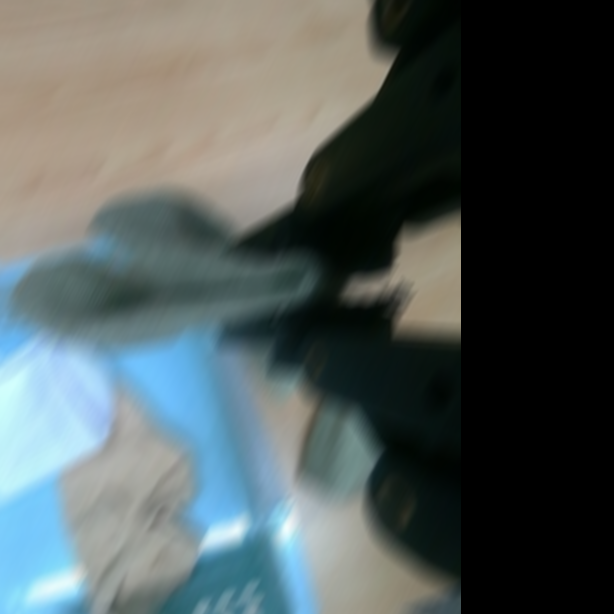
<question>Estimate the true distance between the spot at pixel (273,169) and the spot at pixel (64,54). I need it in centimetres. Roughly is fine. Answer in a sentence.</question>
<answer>Taking depth into account, the spot at pixel (273,169) and the spot at pixel (64,54) are 18 centimeters apart.</answer>
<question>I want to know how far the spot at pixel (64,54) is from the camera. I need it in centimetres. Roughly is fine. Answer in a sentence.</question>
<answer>The distance from the camera to the spot at pixel (64,54) comes out to 32 centimeters.</answer>
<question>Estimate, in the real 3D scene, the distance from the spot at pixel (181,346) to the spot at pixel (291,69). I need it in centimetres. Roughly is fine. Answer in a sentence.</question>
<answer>The spot at pixel (291,69) lies at a distance from the spot at pixel (181,346) of about 23 centimeters.</answer>
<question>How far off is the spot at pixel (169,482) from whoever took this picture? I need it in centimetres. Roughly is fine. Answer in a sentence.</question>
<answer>The depth of the spot at pixel (169,482) is 25 centimeters.</answer>
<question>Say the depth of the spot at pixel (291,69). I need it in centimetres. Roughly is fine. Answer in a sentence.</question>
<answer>Looking through the camera, the spot at pixel (291,69) is about 34 centimeters away.</answer>
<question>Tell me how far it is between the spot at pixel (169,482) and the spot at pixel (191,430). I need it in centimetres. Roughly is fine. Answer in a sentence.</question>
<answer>As the crow flies, the spot at pixel (169,482) to the spot at pixel (191,430) is 3 centimeters.</answer>
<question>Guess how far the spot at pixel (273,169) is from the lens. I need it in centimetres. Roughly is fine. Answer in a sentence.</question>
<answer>The distance from the camera to the spot at pixel (273,169) is 32 centimeters.</answer>
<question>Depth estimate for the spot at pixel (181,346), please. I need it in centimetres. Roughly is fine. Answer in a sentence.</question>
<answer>The distance between the lens and the spot at pixel (181,346) is 28 centimeters.</answer>
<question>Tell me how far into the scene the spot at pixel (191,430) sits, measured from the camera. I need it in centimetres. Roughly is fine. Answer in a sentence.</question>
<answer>The distance from the camera to the spot at pixel (191,430) is 26 centimeters.</answer>
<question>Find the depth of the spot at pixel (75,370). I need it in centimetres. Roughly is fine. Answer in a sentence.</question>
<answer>From where the picture was taken, the spot at pixel (75,370) is about 25 centimeters away.</answer>
